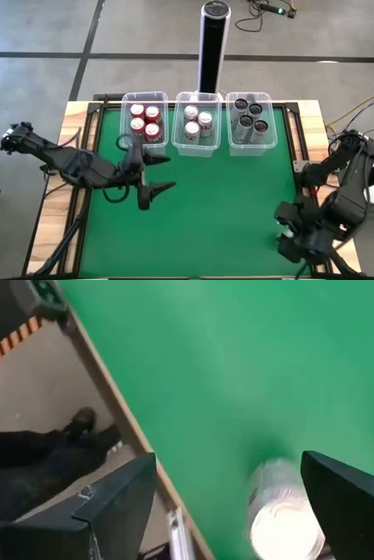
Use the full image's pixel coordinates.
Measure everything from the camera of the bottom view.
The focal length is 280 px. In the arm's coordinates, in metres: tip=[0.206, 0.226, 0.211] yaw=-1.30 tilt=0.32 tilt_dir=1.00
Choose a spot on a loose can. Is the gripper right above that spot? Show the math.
Loose can: at (284, 517)
Where the gripper would land: (260, 414)
Gap right in the picture ≈ 0.026 m
Gap up in the picture ≈ -0.071 m
Picture right, in the arm's axes = (cos(yaw), sin(yaw)) = (cos(-1.30), sin(-1.30)) = (0.267, -0.964)
Picture up, in the arm's axes = (-sin(yaw), cos(yaw)) = (0.964, 0.267)
Move = gap right × picture right + gap up × picture up = 0.026 × (0.267, -0.964) + (-0.071) × (0.964, 0.267) = (-0.062, -0.044) m
Goal = tip + move = (0.206, 0.226) + (-0.062, -0.044) = (0.144, 0.182) m
Distance to move = √((-0.062)² + (-0.044)²) = 0.076 m
Lined up (within 0.02 m)? 0.076 ≥ 0.02, so no
